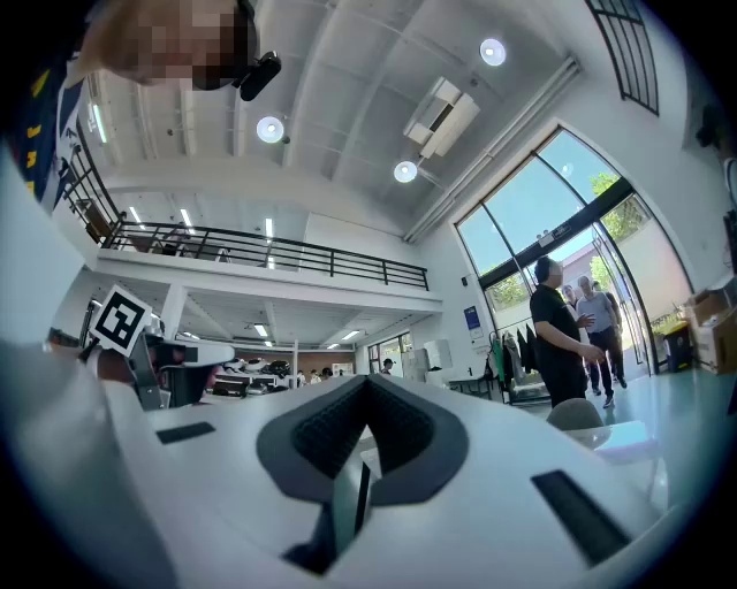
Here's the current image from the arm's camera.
Say the depth of the spot at x=486, y=361.
2.81 meters

quick q: the spot at x=411, y=192 farther from cam than the spot at x=523, y=339? Write 1 for yes and 0 for no.
1

More than 2 meters between the camera and the spot at x=273, y=323? Write 1 for yes and 0 for no.
1

How far away from the viewer does the spot at x=396, y=260 sit?
4.65 meters

Say the depth of the spot at x=423, y=365.
3.98 meters

depth of the spot at x=502, y=338
2.61 meters

What's the length of the vector from the spot at x=502, y=338 to the spot at x=423, y=365?
1.99 meters

The spot at x=523, y=339 and the spot at x=396, y=260: distance?
3.41 meters

